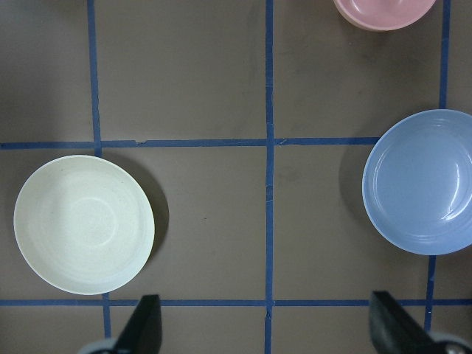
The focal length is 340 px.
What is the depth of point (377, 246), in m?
0.50
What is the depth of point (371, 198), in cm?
47.7
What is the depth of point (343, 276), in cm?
50.6
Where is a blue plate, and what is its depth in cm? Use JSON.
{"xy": [417, 178], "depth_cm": 48.1}
